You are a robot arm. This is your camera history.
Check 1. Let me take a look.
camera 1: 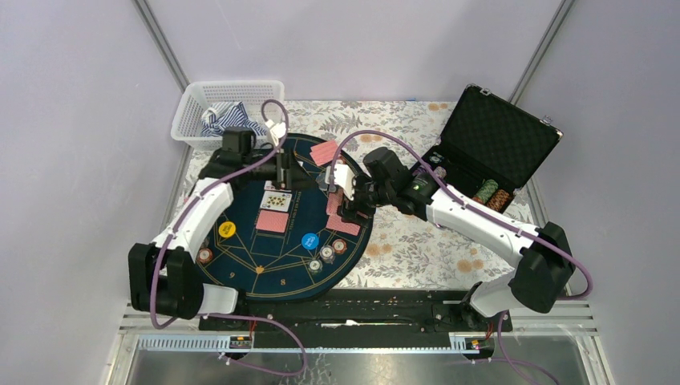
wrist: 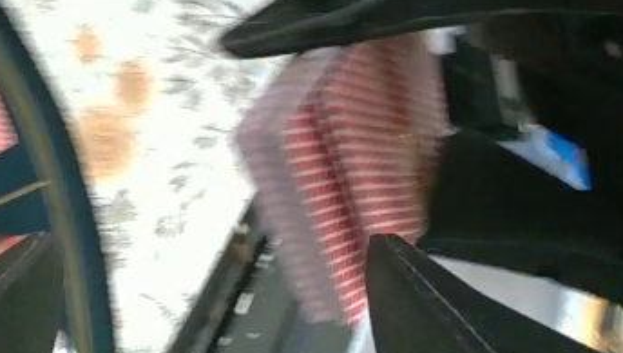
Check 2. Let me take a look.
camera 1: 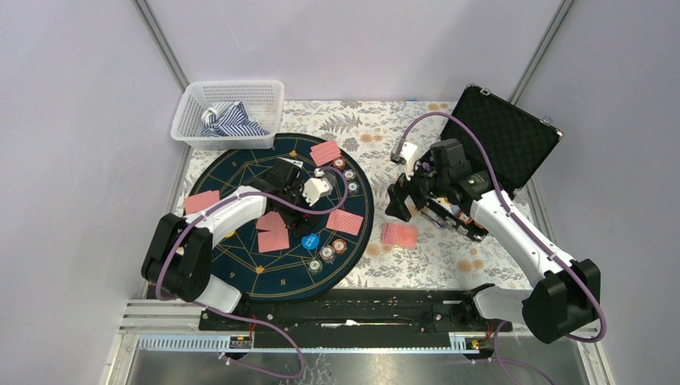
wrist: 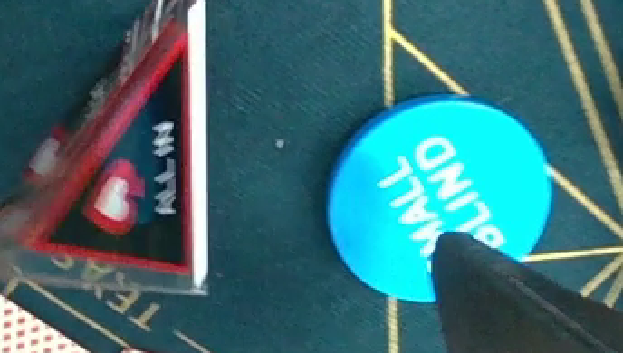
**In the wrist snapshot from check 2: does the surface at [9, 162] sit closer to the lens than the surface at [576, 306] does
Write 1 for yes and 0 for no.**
0

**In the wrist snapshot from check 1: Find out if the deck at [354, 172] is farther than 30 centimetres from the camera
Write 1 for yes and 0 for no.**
0

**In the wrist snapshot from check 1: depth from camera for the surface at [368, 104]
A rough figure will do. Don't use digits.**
Twenty-one centimetres.

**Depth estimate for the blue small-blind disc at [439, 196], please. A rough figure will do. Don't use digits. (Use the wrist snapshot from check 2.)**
Eighteen centimetres.

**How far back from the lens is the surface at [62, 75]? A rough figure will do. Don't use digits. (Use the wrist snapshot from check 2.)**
Sixteen centimetres.

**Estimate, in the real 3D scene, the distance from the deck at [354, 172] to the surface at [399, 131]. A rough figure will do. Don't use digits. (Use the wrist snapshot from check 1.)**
Three centimetres.

